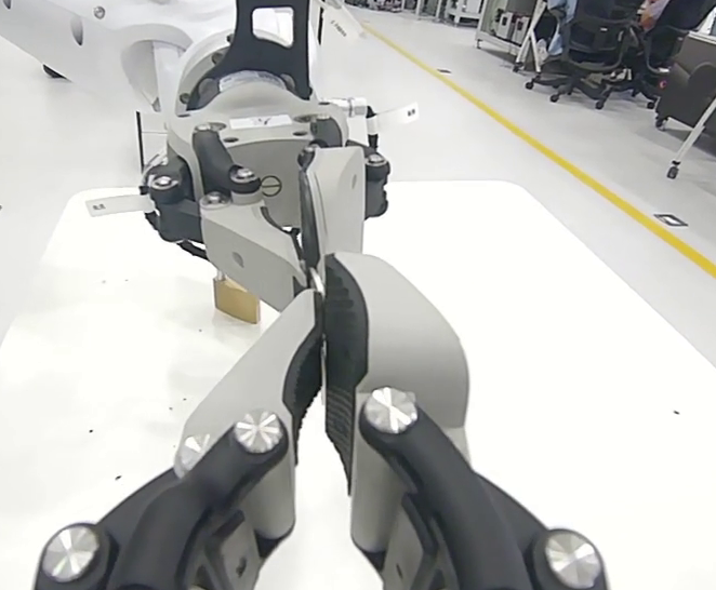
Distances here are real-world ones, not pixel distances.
[request] Work out how far the point at column 517, row 414 is from the point at column 124, row 286. Reply in plain English.
[reply] distance from the point at column 517, row 414 to the point at column 124, row 286 is roughly 14 inches
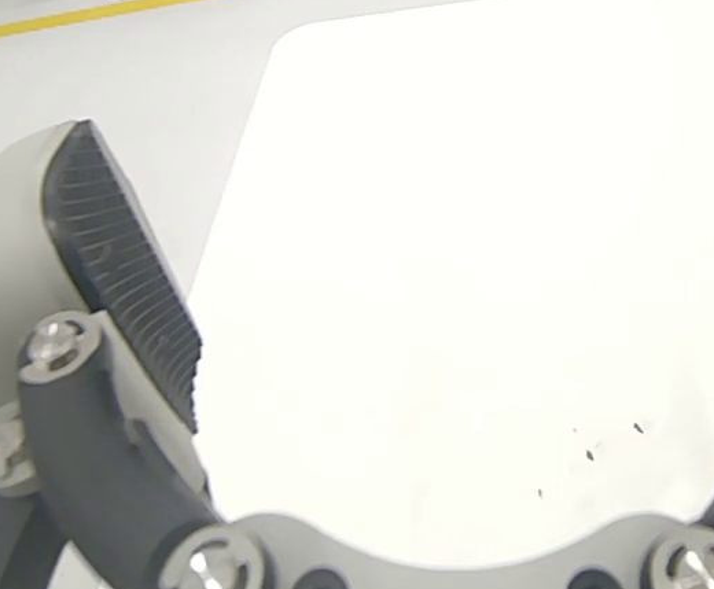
[request] Work out how far the point at column 320, row 279 is from the point at column 635, row 411. Reply in plain English.
[reply] distance from the point at column 320, row 279 to the point at column 635, row 411 is roughly 7 inches
